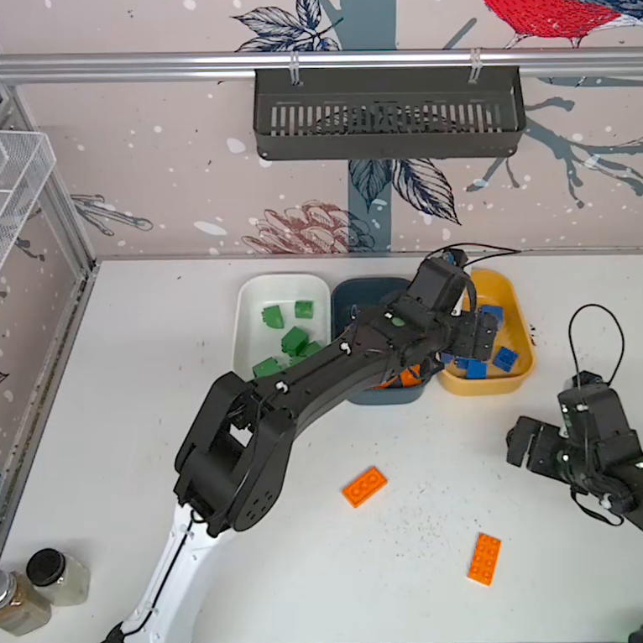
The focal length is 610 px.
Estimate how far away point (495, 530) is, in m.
0.888
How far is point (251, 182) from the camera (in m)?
1.158
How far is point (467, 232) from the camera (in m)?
1.245
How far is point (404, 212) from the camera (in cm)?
120.6
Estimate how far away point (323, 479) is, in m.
0.928
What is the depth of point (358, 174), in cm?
114.4
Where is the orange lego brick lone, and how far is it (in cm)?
(487, 550), 85.6 cm
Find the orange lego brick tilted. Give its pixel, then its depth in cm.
(370, 482), 92.0 cm
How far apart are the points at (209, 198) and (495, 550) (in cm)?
79.5
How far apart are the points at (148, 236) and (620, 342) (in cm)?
90.0
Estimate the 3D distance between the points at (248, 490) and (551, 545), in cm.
51.6
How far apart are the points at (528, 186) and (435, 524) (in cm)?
65.1
